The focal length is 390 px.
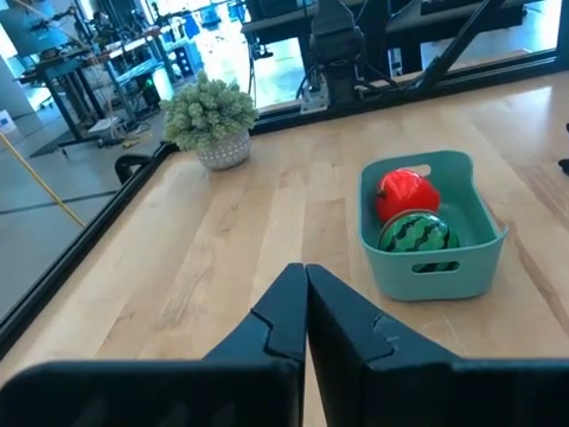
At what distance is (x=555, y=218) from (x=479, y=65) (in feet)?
1.497

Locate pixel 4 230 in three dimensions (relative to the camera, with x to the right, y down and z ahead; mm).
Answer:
(-2085, 128, 2757)

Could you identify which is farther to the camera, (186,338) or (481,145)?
(481,145)

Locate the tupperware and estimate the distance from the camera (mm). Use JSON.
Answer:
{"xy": [447, 256], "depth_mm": 276}

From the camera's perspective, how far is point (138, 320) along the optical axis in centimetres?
37.1

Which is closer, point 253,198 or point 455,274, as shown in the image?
point 455,274

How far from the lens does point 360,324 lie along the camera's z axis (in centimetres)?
7.0

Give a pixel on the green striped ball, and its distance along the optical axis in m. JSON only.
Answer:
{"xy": [415, 233], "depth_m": 0.296}

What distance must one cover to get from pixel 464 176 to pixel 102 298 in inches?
15.78

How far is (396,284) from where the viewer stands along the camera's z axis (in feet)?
0.988

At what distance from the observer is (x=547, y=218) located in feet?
1.159

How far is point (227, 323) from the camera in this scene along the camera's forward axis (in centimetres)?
34.1

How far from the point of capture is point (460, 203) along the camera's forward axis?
15.24 inches

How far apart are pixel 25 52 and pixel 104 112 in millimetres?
871

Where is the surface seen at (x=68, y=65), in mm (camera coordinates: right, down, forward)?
(-2077, -1415, 3599)

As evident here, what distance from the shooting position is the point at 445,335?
0.916ft

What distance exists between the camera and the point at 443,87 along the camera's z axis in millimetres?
664

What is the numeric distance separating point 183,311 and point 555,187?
0.387 m

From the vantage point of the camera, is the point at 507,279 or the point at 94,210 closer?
the point at 507,279
